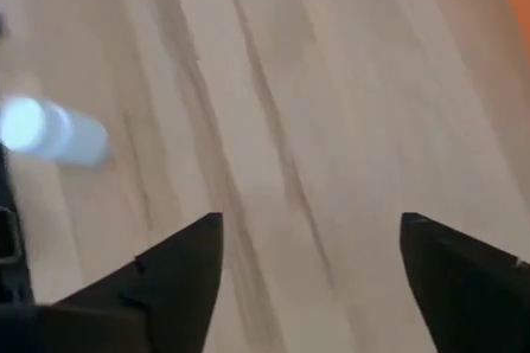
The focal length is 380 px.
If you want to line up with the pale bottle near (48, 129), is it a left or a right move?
Left
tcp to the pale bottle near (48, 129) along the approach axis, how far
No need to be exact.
6 in
